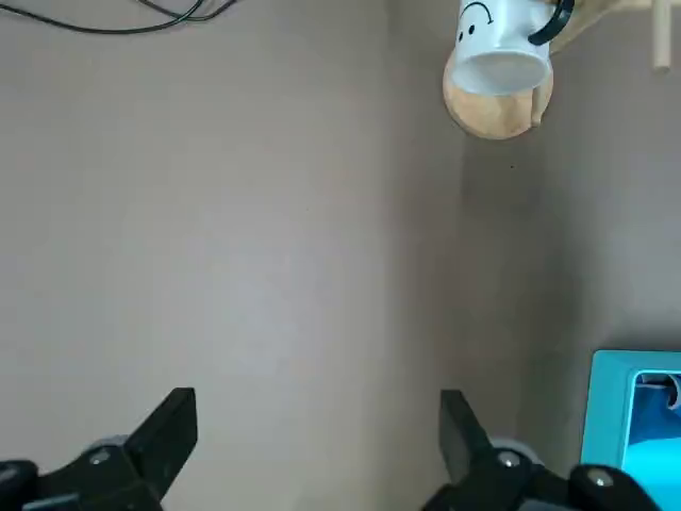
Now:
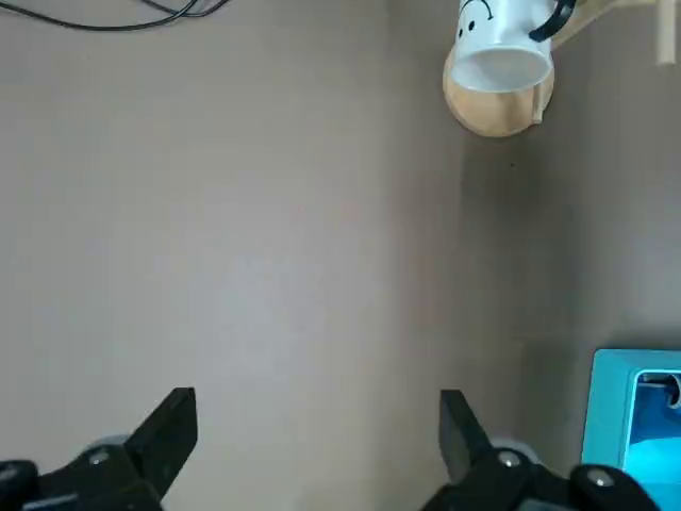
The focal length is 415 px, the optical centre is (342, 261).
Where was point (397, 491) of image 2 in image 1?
[397, 492]
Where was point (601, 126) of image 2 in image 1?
[599, 129]
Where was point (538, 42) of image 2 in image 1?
[537, 45]
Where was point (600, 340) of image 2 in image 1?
[599, 341]
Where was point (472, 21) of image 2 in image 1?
[473, 25]
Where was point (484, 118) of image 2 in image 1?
[483, 121]
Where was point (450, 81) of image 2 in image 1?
[450, 84]
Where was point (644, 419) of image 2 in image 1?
[643, 420]
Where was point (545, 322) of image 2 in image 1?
[544, 323]
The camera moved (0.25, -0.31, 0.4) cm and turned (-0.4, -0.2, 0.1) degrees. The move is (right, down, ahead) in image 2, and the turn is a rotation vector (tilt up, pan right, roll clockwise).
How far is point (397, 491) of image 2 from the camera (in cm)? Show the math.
Match in image 1: (397, 492)
Lens distortion: small
Without the rotation = (397, 492) rotated by (0.4, 0.2, -0.1) degrees = (399, 488)
Disparity in y = 488 - 491 = -3 px, too small to triangulate
Depth ≈ 65.5 cm
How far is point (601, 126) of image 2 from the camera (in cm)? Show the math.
Match in image 1: (599, 129)
Lens distortion: small
Without the rotation = (599, 129) rotated by (0.4, 0.2, -0.1) degrees = (601, 125)
Disparity in y = 125 - 126 = -1 px, too small to triangulate
Depth ≈ 57.8 cm
